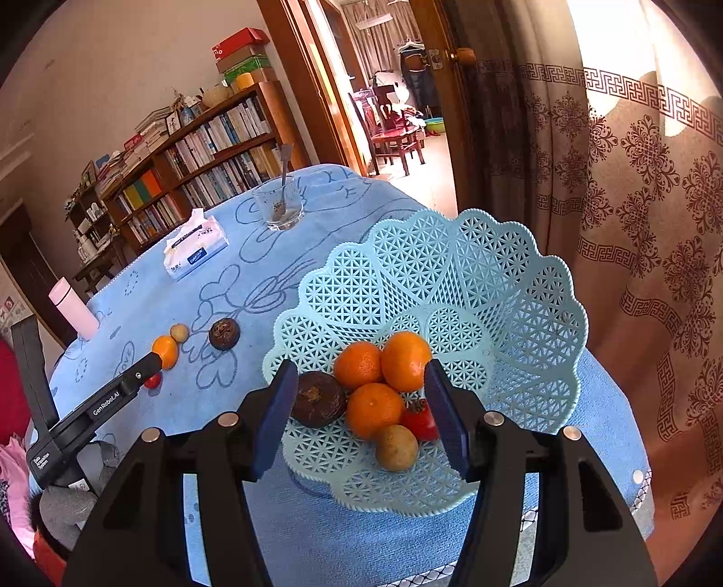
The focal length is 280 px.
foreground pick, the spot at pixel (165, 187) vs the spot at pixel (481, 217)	The spot at pixel (481, 217).
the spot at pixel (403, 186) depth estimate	2.3 m.
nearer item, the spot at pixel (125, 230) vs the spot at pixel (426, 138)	The spot at pixel (125, 230).
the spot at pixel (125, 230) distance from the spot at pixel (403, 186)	2.4 m.
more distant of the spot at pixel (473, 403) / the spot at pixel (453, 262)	The spot at pixel (453, 262).
